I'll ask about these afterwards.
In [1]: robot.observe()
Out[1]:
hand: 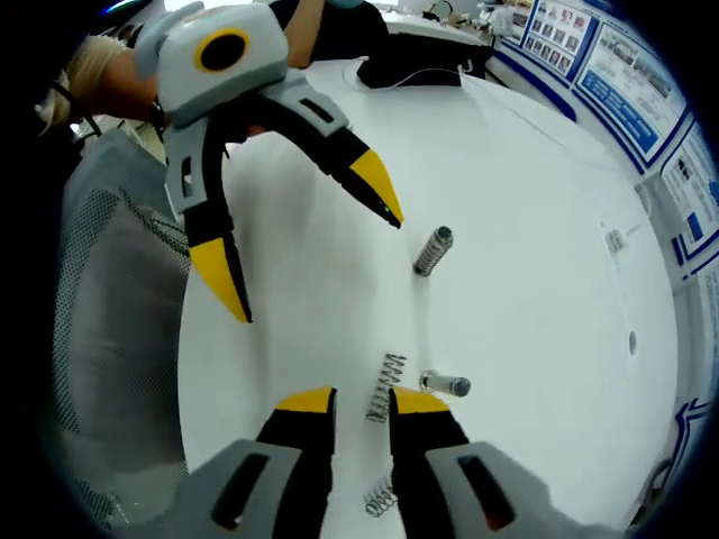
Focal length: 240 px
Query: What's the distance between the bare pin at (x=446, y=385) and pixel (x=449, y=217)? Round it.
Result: Somewhere around 16 centimeters.
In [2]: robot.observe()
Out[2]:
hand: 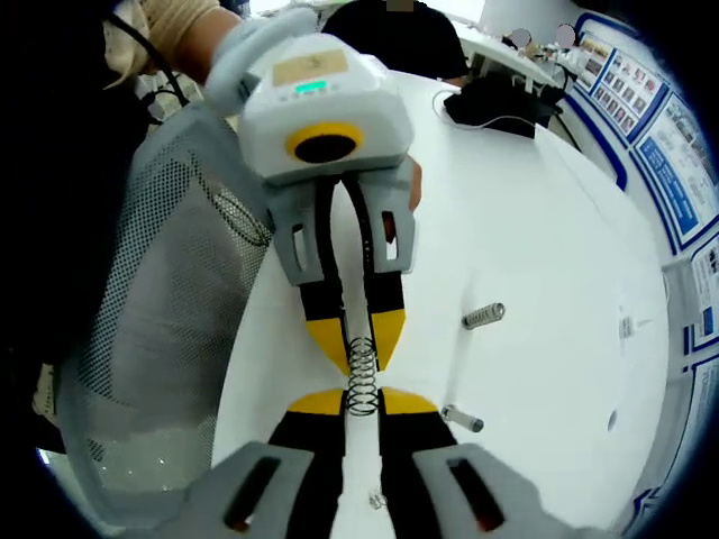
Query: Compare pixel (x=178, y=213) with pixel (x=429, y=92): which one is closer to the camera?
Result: Pixel (x=178, y=213) is the nearer one.
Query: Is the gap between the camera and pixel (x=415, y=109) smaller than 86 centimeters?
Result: Yes
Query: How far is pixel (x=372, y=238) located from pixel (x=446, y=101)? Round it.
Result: Around 41 centimeters, point to point.
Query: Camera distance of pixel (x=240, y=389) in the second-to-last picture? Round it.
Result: It's 15 centimeters away.
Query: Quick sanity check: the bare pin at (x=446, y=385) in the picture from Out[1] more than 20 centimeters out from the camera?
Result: No
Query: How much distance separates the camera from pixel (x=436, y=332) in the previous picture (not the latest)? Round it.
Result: That's 18 centimeters.
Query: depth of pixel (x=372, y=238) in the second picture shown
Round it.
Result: Estimated at 13 centimeters.
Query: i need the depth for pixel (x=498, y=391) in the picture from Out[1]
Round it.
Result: I'd say 16 centimeters.
